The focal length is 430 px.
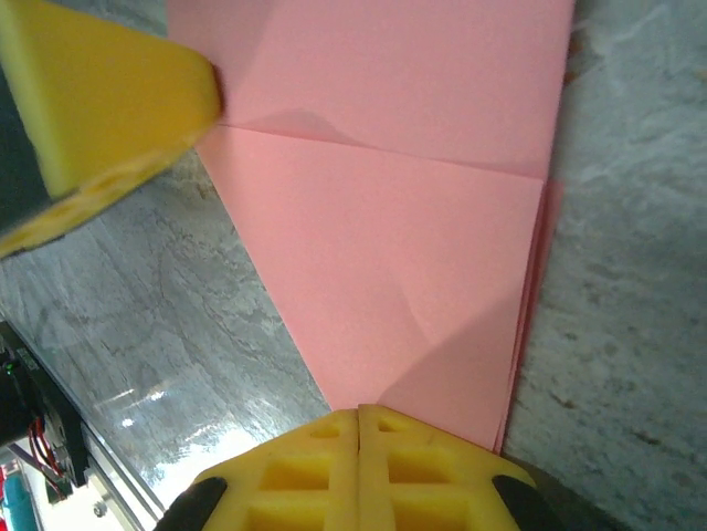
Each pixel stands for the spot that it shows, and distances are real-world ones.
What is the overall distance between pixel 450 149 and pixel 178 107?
0.060 m

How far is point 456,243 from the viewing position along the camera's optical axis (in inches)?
2.71

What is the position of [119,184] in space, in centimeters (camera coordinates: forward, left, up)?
(10.1, 5.5, 1.9)

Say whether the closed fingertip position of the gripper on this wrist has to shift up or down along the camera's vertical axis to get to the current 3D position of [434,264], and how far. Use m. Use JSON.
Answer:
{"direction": "up", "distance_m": 0.036}

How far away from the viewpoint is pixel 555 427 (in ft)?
0.217

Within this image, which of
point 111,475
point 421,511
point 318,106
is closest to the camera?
point 421,511

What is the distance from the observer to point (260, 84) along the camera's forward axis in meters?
0.091

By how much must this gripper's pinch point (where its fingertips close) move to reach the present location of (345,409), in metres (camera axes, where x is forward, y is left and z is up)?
(-0.004, 0.003, 0.006)

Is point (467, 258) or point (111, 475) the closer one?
point (467, 258)

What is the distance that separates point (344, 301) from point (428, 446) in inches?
1.27

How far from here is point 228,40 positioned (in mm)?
94

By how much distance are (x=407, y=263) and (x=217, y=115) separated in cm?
5.8

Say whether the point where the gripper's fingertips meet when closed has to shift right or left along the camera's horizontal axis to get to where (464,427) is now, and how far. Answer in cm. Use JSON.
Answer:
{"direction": "right", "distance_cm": 1.9}

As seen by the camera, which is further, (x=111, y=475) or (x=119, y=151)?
(x=111, y=475)

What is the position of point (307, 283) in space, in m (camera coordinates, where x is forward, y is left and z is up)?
(0.096, 0.011, -0.004)

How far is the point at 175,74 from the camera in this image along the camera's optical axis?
90mm

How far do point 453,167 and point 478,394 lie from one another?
3.8cm

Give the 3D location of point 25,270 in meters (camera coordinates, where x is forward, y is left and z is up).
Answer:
(0.299, 0.231, -0.003)

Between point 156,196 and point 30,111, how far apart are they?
0.063m

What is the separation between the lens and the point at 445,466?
0.070 metres

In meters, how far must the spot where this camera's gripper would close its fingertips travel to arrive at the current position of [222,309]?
0.056

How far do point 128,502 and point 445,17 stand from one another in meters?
0.316

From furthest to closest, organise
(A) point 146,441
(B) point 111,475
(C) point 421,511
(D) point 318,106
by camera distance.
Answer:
(B) point 111,475
(A) point 146,441
(D) point 318,106
(C) point 421,511

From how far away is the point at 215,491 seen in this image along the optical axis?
0.061m

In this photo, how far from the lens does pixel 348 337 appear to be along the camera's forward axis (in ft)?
0.301

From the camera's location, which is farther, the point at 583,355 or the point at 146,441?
the point at 146,441

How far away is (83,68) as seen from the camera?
0.079 meters
